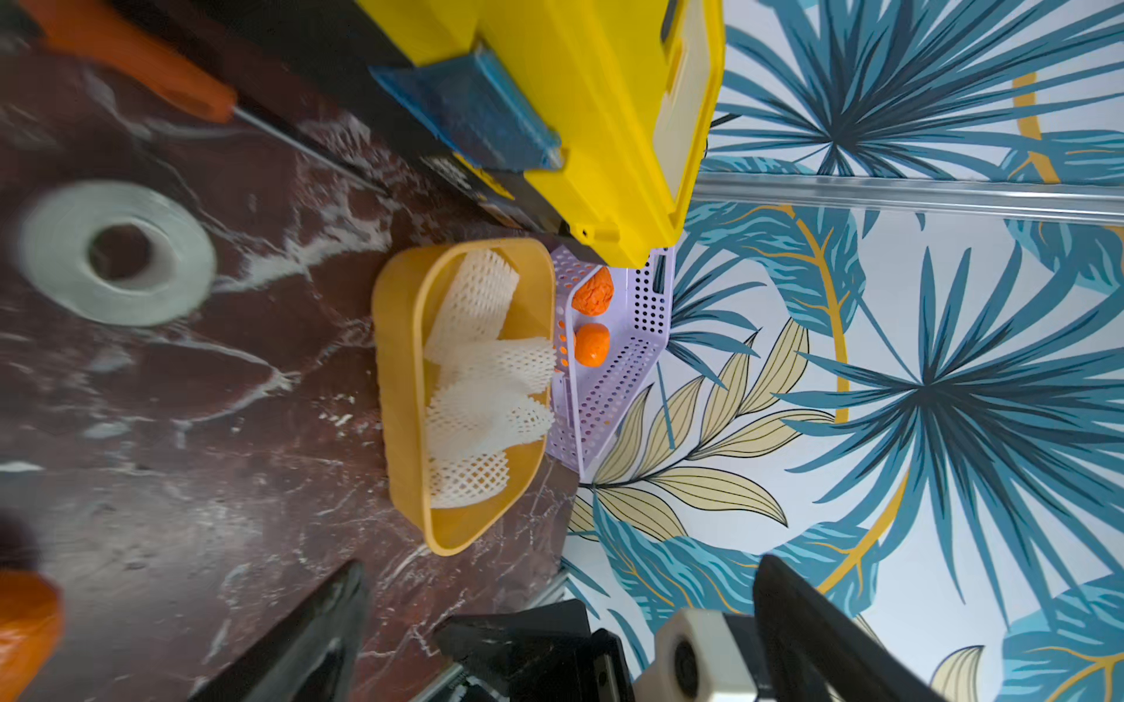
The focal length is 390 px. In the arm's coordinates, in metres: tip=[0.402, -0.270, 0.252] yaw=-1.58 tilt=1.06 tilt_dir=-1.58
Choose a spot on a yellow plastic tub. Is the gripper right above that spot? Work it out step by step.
Yellow plastic tub: at (403, 388)
Spot straight below the gripper: (158, 353)
Gap right in the image ≈ 0.094 m
Gap up in the image ≈ -0.055 m
Image right, in the arm's axes = (cos(yaw), sin(yaw)) = (cos(-1.58), sin(-1.58)) = (-0.009, -1.000)
Image up, in the arm's axes = (-sin(yaw), cos(yaw)) = (1.000, -0.009)
Move = gap right · image right + gap up · image up = 0.094 · (-0.009, -1.000) + (-0.055) · (1.000, -0.009) = (-0.056, -0.094) m
New position = tip + move = (0.402, -0.270) + (-0.056, -0.094) = (0.346, -0.364) m
Distance to move = √((-0.056)² + (-0.094)²) = 0.109 m
Lined up (within 0.02 m)? 0.109 ≥ 0.02, so no
